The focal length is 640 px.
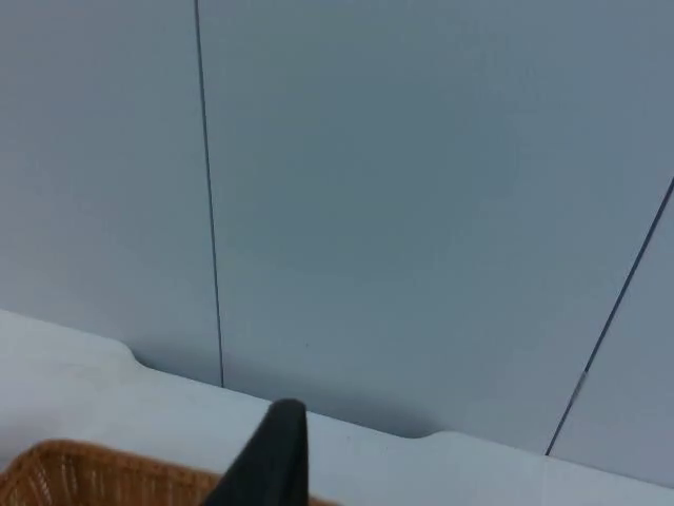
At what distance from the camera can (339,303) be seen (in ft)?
2.287

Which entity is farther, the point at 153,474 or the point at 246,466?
the point at 153,474

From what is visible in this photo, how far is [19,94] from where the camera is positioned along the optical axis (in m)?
0.650

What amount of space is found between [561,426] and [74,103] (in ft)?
2.012

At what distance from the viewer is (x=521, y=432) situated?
740mm

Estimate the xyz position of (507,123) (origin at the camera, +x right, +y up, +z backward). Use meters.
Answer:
(0.139, 0.119, -0.522)

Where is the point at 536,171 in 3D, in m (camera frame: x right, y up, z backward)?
(0.168, 0.084, -0.539)

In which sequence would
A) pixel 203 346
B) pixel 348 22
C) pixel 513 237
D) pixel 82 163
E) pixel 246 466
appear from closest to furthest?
pixel 246 466 → pixel 348 22 → pixel 513 237 → pixel 82 163 → pixel 203 346

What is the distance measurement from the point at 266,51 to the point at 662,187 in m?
0.342

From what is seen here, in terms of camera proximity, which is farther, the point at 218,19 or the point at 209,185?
the point at 209,185

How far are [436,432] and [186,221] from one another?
1.270 ft

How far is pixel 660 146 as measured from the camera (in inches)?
19.58

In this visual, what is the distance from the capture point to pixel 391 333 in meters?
0.703

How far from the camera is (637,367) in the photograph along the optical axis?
2.078ft

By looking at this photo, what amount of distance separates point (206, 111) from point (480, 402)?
43.1 centimetres

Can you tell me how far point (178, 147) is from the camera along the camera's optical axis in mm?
633

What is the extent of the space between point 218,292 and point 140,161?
173 millimetres

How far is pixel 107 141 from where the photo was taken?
65.5 cm

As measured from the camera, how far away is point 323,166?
1.959 feet

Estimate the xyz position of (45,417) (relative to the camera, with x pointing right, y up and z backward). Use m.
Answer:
(-0.333, -0.169, -0.745)

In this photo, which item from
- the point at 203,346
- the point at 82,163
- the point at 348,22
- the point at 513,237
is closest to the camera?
the point at 348,22

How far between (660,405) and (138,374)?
0.595m
